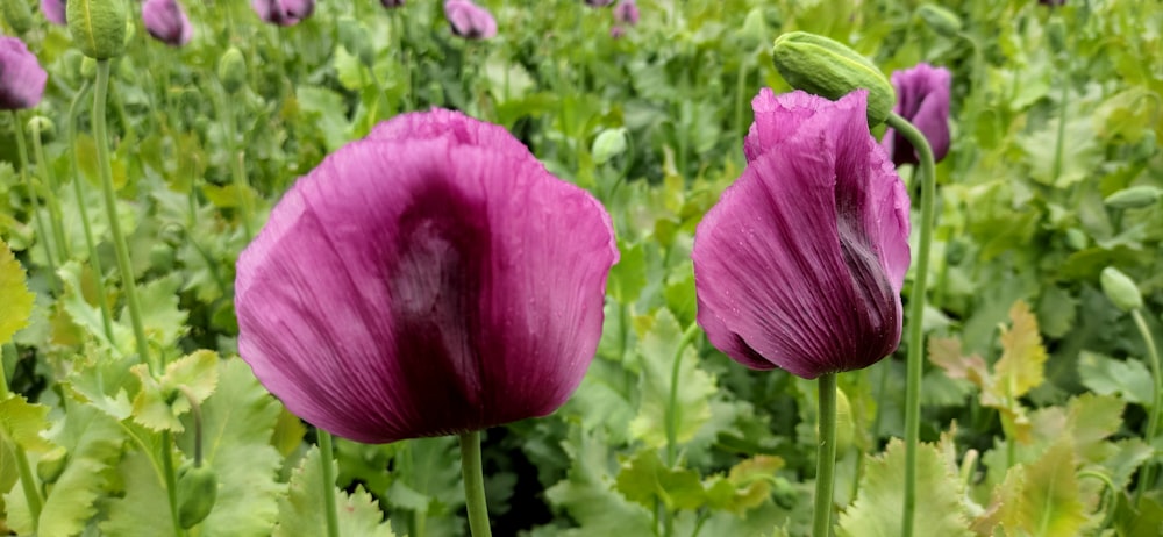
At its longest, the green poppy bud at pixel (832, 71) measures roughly 3.2 cm.
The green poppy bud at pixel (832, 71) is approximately 1.3 cm in width.
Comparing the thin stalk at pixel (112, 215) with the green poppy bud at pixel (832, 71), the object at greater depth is the thin stalk.
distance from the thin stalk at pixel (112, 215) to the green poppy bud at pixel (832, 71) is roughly 21.9 cm
